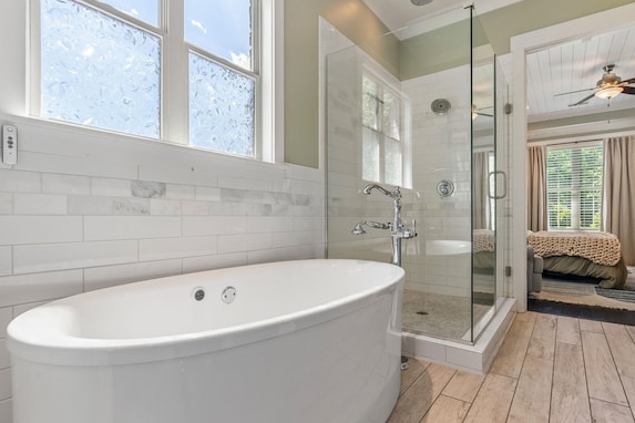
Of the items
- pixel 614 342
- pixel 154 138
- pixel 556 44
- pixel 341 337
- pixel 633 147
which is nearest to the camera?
pixel 341 337

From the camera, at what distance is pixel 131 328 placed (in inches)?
46.4

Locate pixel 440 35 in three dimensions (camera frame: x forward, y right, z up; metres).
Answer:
(2.71, 1.06, 1.51)

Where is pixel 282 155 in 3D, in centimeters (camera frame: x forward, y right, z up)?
(213, -23, 37)

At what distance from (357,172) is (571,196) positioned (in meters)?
5.55

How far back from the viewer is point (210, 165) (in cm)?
171

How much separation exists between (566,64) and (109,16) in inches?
194

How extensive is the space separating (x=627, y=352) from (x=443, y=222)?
1388 millimetres

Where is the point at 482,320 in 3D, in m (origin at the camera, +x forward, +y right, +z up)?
(1.97, 1.07, -0.71)

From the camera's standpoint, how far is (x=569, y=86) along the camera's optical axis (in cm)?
459

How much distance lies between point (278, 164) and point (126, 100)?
0.89 meters

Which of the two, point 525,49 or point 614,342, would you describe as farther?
point 525,49

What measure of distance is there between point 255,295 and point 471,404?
1.13 meters

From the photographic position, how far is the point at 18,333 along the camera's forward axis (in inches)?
26.3

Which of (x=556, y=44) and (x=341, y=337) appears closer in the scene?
(x=341, y=337)

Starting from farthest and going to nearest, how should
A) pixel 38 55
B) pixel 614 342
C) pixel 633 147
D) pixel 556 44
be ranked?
1. pixel 633 147
2. pixel 556 44
3. pixel 614 342
4. pixel 38 55

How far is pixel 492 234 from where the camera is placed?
92.3 inches

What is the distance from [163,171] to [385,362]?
131 cm

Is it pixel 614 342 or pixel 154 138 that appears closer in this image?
pixel 154 138

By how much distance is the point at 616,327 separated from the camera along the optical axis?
2280 mm

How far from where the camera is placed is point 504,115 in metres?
2.82

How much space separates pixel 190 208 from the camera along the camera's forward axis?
162cm

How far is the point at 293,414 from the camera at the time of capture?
816 millimetres
